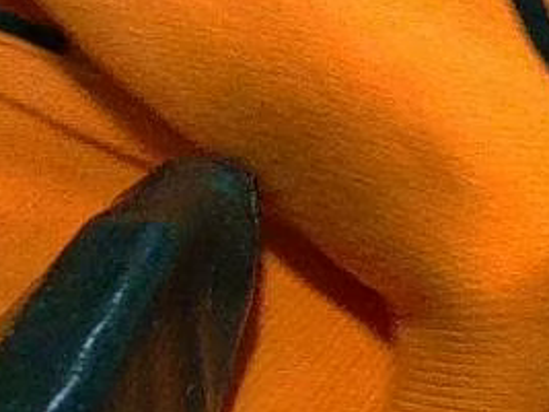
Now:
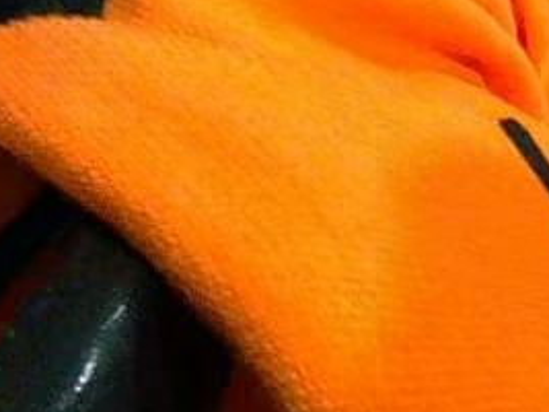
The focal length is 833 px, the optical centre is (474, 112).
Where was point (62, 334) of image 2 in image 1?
on the gripper
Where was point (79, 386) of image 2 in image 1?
on the gripper
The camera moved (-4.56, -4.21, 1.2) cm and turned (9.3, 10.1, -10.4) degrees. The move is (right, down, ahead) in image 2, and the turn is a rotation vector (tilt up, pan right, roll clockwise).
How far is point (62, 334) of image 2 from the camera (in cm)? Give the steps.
In image 1: it moves with the camera, so can't triangulate
Estimated depth ≈ 6.1 cm
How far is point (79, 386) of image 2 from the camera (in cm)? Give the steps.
In image 1: it moves with the camera, so can't triangulate
Estimated depth ≈ 5.9 cm
